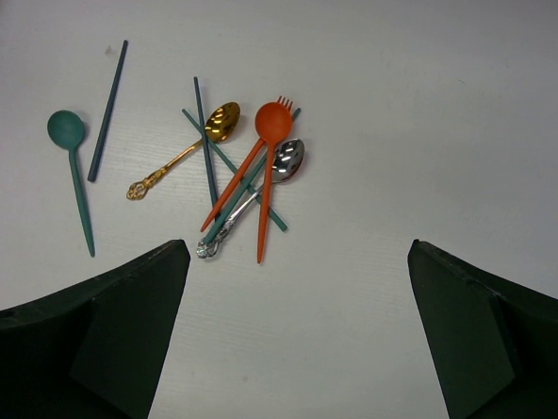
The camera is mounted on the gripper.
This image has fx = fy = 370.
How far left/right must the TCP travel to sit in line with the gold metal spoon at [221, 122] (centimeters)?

left by 8.4 centimeters

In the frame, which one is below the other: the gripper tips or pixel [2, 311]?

pixel [2, 311]

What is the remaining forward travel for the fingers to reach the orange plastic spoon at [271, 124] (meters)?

~0.251 meters

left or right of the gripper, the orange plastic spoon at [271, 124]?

left

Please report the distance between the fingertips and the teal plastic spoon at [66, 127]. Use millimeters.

~404 millimeters

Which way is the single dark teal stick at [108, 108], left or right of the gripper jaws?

left

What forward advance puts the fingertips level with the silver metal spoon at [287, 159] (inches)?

~8.2 inches

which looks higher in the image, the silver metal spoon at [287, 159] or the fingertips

the silver metal spoon at [287, 159]

